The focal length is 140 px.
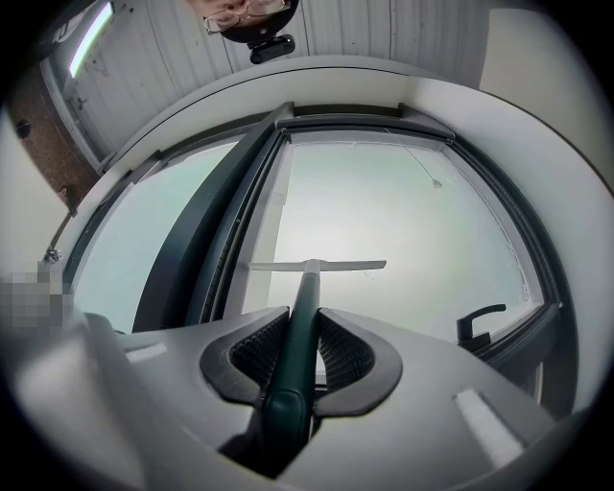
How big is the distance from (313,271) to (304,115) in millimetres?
1289

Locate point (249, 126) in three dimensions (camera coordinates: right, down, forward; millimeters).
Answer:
(-481, -938, 969)

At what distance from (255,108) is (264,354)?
4.848 ft

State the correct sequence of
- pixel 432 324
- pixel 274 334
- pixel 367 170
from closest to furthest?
pixel 274 334
pixel 432 324
pixel 367 170

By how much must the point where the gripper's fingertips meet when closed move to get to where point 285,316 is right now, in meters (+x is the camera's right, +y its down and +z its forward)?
(-0.009, 0.001, -0.011)

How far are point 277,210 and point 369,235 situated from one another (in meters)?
0.217

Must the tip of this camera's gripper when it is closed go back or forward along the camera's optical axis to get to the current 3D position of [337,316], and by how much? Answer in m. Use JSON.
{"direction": "back", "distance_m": 0.020}

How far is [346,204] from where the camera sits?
338mm

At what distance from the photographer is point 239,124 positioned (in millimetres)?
1000

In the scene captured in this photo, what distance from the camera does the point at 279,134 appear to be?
468mm

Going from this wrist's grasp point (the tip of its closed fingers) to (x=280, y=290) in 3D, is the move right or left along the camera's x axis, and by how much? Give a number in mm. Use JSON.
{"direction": "left", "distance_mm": 41}

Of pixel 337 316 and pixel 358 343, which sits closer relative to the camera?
pixel 358 343

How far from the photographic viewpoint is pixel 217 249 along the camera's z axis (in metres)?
0.196

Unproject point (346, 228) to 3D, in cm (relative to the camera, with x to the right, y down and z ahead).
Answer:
(8.0, -2.4, 29.9)

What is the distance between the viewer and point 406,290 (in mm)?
217

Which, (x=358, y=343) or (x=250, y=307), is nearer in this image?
(x=358, y=343)

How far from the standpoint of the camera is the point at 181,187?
1.594 ft

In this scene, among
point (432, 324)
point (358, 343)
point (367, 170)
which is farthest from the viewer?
point (367, 170)

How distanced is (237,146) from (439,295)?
0.609 meters

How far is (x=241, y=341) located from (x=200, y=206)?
25.1 cm

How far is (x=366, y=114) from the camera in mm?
890

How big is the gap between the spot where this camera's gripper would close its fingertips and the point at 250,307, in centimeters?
16.0

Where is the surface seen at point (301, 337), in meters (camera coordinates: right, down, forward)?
(-0.004, 0.064, 0.086)

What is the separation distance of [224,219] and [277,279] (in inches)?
5.58

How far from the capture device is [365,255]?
0.858ft

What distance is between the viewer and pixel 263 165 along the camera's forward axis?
33.8 cm

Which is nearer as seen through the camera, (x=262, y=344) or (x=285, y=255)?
(x=262, y=344)
